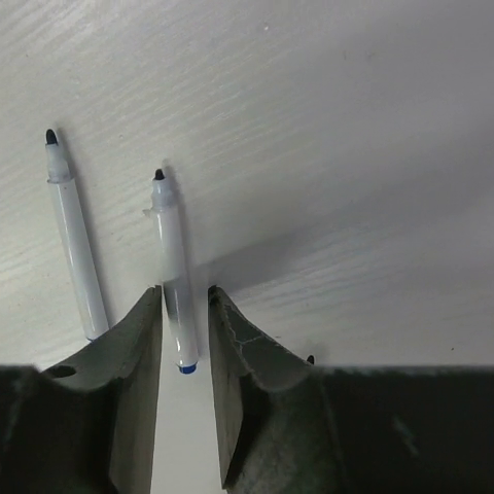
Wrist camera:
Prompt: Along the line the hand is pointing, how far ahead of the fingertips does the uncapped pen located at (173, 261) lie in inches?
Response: 0.2

